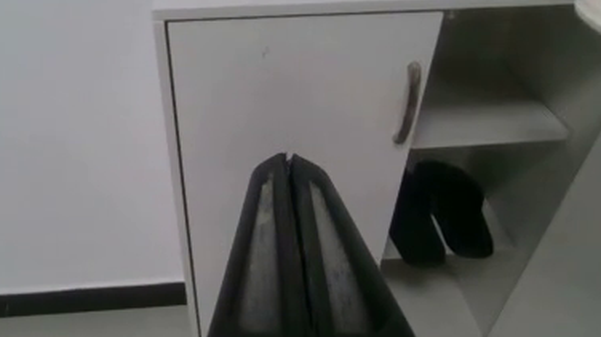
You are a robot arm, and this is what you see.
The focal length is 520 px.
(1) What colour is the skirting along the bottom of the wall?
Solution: Black
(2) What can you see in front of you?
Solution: My gripper points towards a pale cabinet with a closed door on the left and open shelves on the right, where a pair of dark slippers rests.
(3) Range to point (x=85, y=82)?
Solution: 81.1 centimeters
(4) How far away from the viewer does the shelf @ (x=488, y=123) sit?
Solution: 76.7 centimeters
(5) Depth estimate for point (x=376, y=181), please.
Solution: 64.3 centimeters
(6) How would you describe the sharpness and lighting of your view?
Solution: The view is somewhat soft and low in detail, with dull lighting and darker shadows inside the open compartments.
